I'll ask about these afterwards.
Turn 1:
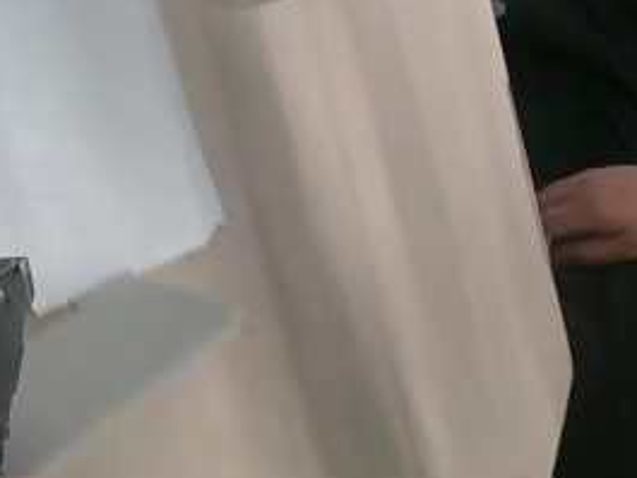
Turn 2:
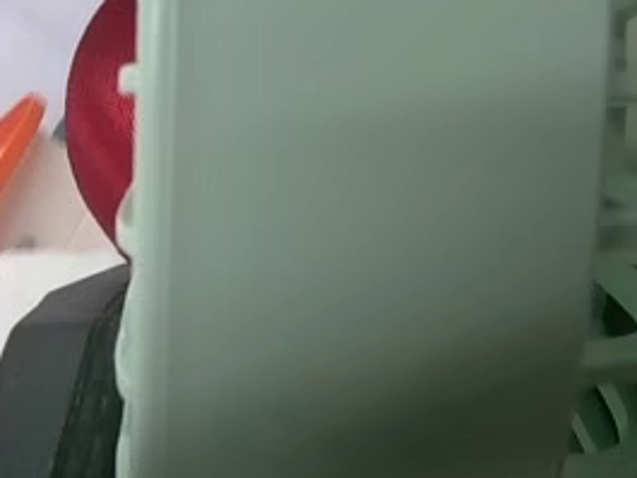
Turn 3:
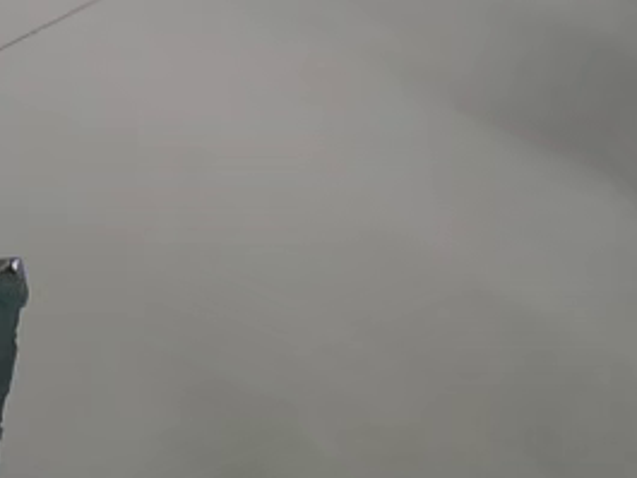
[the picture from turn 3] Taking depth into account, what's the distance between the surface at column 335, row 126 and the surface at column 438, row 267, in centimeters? 5.2 centimeters
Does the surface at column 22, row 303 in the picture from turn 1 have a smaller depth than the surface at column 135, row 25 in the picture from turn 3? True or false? True
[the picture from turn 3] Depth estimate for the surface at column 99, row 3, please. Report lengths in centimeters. 27.0 centimeters
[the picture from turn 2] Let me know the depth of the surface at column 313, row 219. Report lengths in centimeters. 5.6 centimeters
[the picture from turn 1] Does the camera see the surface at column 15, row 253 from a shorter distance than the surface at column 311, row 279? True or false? True
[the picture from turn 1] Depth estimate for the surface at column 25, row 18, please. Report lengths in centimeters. 14.0 centimeters
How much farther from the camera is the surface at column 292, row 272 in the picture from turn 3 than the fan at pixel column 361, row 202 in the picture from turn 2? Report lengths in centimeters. 13.9 centimeters
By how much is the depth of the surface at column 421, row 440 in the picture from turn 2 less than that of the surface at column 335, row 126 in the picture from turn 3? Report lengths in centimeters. 17.1 centimeters
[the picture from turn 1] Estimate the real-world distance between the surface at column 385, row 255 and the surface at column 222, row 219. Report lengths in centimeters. 11.8 centimeters
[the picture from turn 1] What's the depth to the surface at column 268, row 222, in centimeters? 22.2 centimeters
